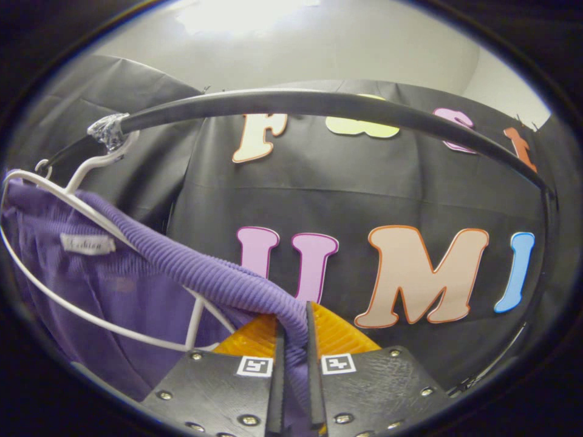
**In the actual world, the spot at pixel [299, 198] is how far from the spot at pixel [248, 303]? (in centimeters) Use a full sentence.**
The 3D distance between the spot at pixel [299, 198] and the spot at pixel [248, 303] comes to 42.6 centimeters.

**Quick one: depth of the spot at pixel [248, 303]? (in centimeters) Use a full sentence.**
In camera coordinates, the spot at pixel [248, 303] has a depth of 10.4 centimeters.

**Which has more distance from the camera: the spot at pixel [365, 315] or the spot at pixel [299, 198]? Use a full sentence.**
Out of the spot at pixel [299, 198] and the spot at pixel [365, 315], the one further from the camera is the spot at pixel [299, 198].

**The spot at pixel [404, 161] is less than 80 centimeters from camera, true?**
yep

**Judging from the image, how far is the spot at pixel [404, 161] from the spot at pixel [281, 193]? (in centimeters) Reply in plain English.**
Straight-line distance, the spot at pixel [404, 161] to the spot at pixel [281, 193]: 36.3 centimeters.

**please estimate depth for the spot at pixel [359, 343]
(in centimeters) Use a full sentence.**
The estimated depth of the spot at pixel [359, 343] from the camera is 7.3 centimeters.

